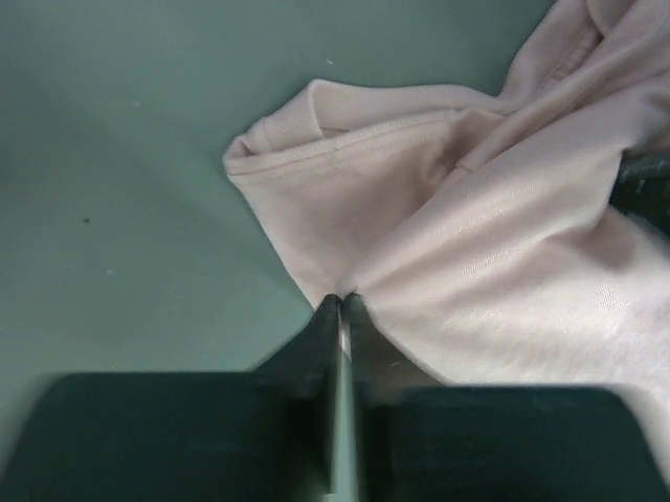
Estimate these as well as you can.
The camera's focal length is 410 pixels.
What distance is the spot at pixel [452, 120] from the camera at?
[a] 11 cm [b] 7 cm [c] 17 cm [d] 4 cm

c

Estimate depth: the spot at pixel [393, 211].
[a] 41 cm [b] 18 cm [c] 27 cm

b

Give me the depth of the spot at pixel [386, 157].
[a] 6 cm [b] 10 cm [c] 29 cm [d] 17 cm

d

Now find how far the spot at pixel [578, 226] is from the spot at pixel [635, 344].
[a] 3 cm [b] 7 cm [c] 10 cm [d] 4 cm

b

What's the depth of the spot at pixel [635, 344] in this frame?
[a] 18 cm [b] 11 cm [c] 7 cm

a

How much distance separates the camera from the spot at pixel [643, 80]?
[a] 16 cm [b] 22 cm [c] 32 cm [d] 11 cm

a

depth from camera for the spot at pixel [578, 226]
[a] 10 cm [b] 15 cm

b

